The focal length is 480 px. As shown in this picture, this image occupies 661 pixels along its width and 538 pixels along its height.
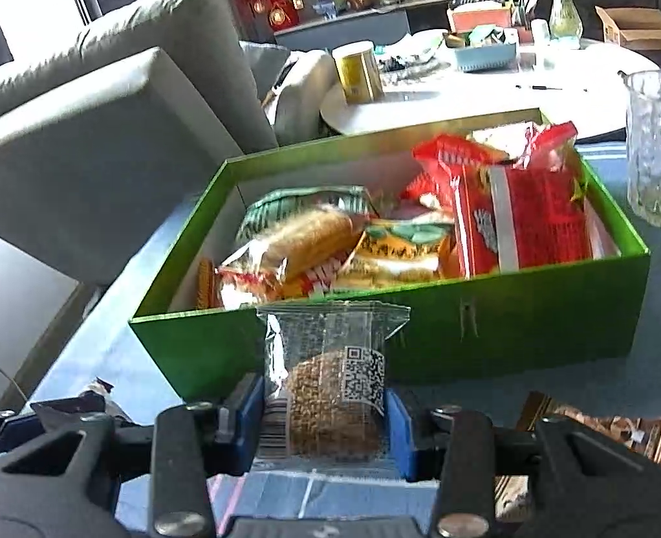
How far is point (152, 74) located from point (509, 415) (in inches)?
18.72

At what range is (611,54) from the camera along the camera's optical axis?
85.7 cm

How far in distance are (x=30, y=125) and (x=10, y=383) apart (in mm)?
814

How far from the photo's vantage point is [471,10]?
102.9 centimetres

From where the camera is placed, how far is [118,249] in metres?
0.801

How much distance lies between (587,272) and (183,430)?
0.177 m

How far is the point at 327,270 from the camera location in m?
0.279

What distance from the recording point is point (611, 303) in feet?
0.647

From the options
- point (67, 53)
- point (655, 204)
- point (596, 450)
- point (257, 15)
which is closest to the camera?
point (596, 450)

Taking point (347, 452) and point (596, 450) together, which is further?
point (347, 452)

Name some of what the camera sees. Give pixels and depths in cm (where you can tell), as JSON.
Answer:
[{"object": "QR code", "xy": [363, 375], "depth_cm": 12.1}, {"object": "green box", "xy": [445, 322], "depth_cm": 21.4}, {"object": "brown snack packet", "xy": [608, 432]}]

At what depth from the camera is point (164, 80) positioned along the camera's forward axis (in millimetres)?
491

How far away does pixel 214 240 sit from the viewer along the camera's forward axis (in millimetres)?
345

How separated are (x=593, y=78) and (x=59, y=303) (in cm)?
144.4

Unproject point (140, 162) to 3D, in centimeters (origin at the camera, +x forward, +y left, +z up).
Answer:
(57.8, 24.5, 13.8)

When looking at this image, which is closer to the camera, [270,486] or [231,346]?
[270,486]

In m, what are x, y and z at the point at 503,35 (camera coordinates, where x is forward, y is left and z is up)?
(0.941, -0.389, 0.521)

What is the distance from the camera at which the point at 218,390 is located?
0.267 metres
